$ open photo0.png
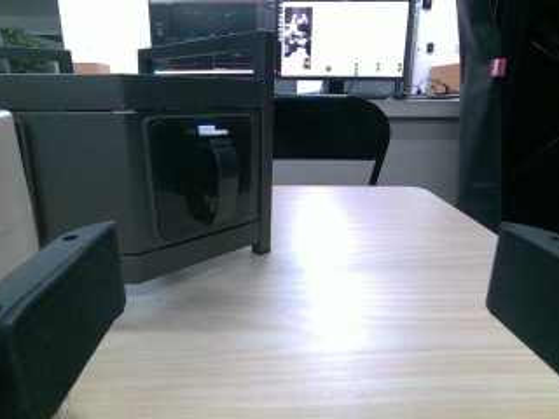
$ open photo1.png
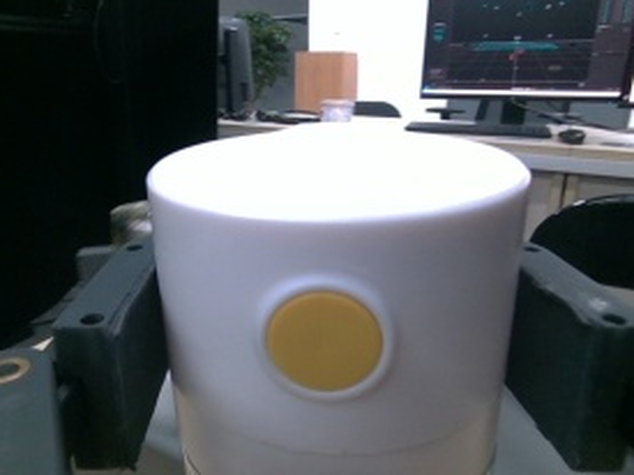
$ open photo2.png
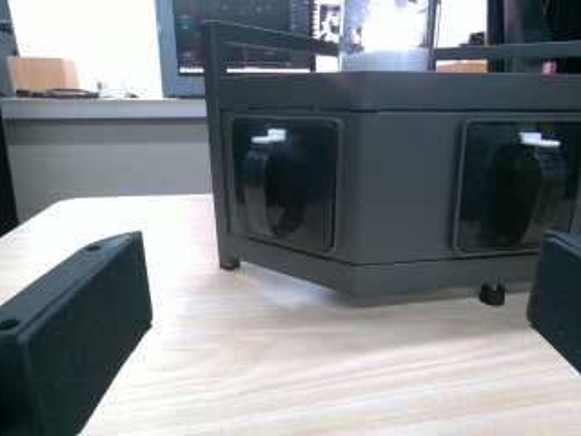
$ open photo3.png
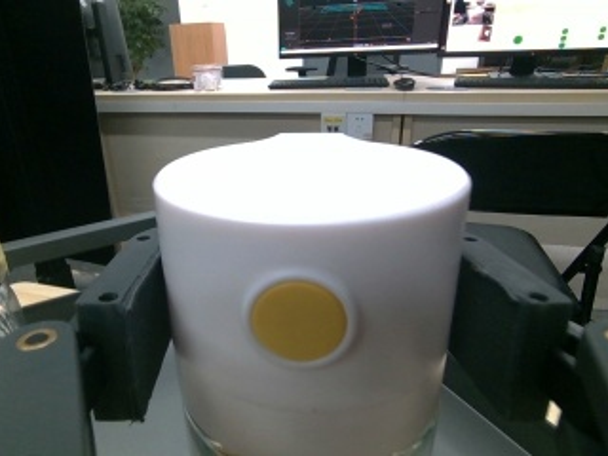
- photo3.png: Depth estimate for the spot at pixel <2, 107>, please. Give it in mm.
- Around 1185 millimeters.
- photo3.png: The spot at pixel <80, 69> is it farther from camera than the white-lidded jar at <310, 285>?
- yes
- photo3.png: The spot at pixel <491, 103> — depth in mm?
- Roughly 1334 millimeters.
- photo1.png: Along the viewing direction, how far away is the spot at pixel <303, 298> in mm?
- Maybe 64 millimeters.
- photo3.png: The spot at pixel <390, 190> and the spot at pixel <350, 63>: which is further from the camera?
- the spot at pixel <350, 63>
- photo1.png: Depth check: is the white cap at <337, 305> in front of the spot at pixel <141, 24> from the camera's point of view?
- yes
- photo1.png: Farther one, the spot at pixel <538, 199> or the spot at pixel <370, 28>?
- The farther one is the spot at pixel <370, 28>.
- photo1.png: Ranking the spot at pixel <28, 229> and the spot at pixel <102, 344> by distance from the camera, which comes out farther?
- Farther: the spot at pixel <28, 229>
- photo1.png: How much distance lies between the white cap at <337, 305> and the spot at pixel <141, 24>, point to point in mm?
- Straight line: 1612 millimeters.
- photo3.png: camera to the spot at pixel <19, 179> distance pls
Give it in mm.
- It's about 1253 millimeters away.
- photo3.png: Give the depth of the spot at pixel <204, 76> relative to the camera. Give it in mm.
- Somewhere near 1551 millimeters.
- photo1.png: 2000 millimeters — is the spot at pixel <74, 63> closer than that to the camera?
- yes
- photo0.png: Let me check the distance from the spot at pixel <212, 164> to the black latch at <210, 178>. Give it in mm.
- The distance is about 8 millimeters.
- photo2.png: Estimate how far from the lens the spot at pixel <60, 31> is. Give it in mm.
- Looks like 3397 millimeters.
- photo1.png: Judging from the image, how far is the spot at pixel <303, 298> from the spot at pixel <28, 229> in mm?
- Roughly 1559 millimeters in a straight line.
